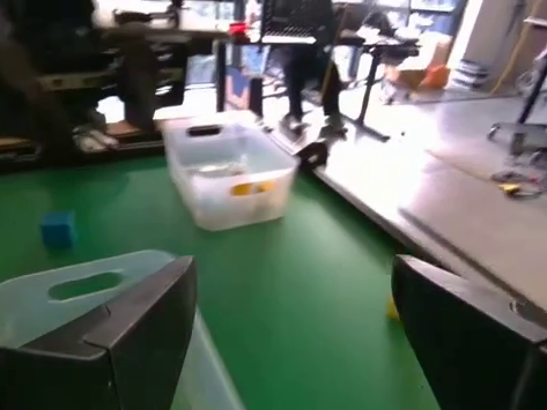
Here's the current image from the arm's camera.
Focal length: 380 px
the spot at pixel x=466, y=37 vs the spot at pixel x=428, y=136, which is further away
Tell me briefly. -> The spot at pixel x=466, y=37 is further.
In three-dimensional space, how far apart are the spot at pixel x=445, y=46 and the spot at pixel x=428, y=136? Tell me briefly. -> 1.86 meters
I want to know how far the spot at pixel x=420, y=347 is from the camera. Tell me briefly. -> 0.09 meters from the camera.
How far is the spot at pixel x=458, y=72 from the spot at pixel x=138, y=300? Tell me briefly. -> Close to 5.36 meters.
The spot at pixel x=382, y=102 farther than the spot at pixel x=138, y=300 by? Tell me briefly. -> Around 3.85 meters, I think.
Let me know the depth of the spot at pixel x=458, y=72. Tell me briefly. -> I'd estimate 4.64 meters.
